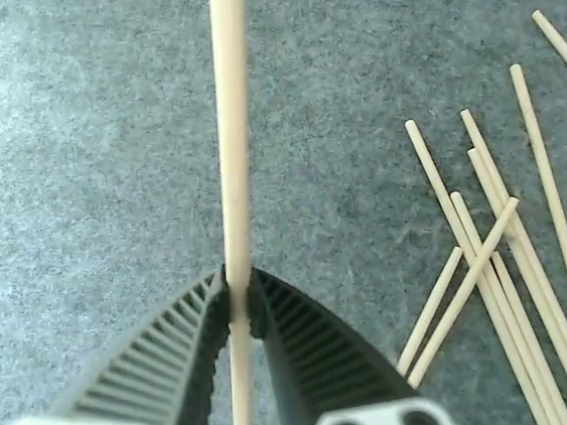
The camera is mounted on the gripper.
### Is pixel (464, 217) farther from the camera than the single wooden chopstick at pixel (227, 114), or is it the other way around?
pixel (464, 217)

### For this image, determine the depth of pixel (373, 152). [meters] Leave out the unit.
0.260

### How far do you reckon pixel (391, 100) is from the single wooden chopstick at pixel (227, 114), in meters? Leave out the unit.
0.185

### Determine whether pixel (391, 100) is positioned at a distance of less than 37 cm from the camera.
Yes

